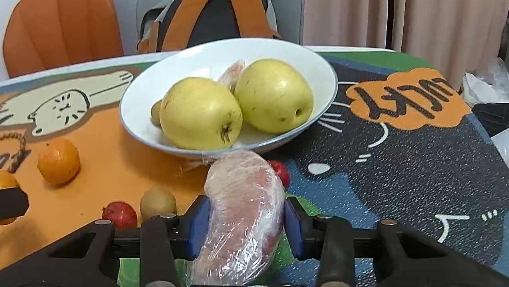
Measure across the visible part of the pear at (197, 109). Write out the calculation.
True size ≈ 5.6 cm
Opposite edges: (197, 76), (197, 150)
Size in pixels = 150 - 76 = 74 px
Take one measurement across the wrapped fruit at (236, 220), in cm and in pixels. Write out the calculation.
True size ≈ 3.1 cm
Opposite edges: (209, 215), (281, 229)
Size in pixels = √((281 - 209)² + (229 - 215)²) = 73 px
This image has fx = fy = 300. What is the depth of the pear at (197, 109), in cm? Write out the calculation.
Depth = focal length · true size / size in pixels = 300 · 5.6 / 74 = 22.7 cm
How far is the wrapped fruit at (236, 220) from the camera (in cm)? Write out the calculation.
Depth = focal length · true size / size in pixels = 300 · 3.1 / 73 = 12.7 cm
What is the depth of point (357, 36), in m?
1.423
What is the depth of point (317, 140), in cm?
25.7
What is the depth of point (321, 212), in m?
0.198
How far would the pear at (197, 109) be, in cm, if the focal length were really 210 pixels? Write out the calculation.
Depth = focal length · true size / size in pixels = 210 · 5.6 / 74 = 15.9 cm
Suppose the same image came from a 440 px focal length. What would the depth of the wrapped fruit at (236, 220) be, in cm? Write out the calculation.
Depth = focal length · true size / size in pixels = 440 · 3.1 / 73 = 18.7 cm
